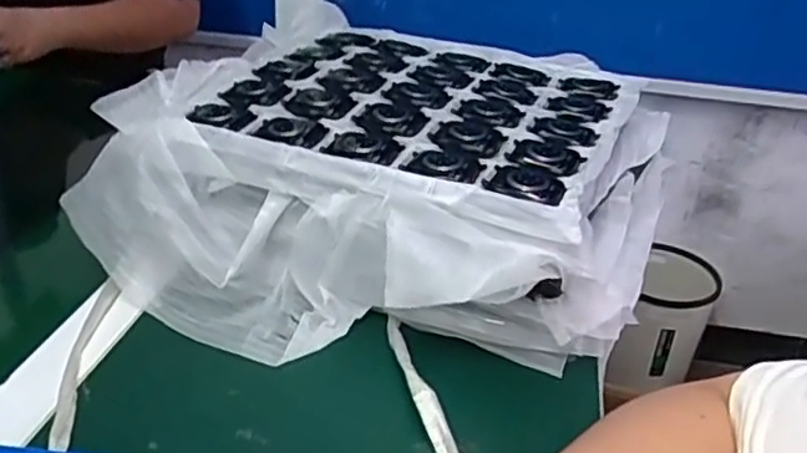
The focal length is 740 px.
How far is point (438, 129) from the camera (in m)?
0.51
